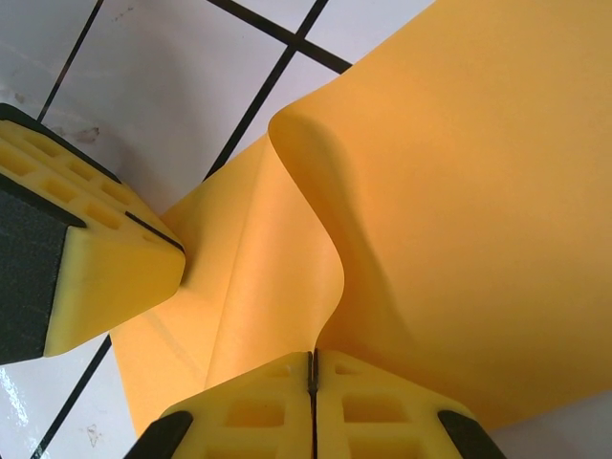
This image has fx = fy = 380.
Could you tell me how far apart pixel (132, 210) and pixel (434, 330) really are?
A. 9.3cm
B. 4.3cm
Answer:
A
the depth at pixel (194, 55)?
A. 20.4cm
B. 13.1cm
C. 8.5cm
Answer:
B
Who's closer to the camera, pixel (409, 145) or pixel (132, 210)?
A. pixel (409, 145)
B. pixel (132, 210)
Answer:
A
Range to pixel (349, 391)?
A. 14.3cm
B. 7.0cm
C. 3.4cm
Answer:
B
